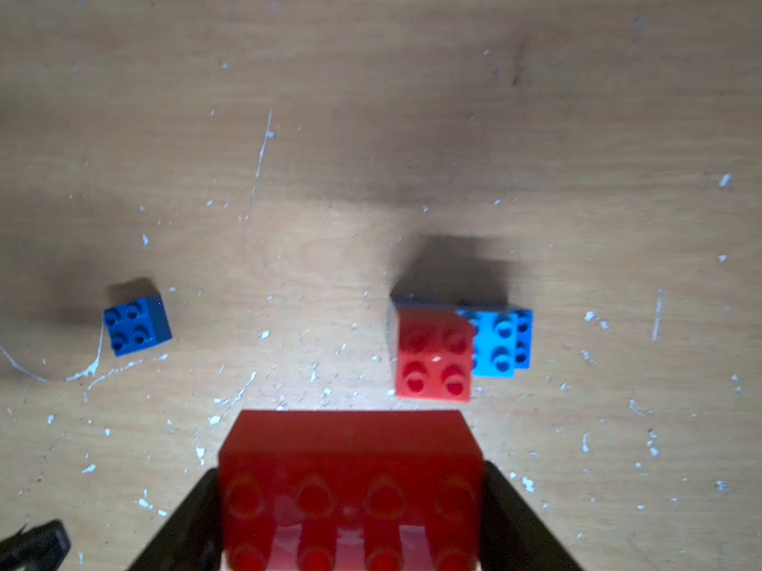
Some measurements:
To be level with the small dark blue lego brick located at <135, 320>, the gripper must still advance 14cm.
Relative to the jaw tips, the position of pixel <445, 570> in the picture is lower.
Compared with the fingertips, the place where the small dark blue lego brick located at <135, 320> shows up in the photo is higher.
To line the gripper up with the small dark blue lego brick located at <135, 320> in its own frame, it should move 14cm to the left and 4cm down.
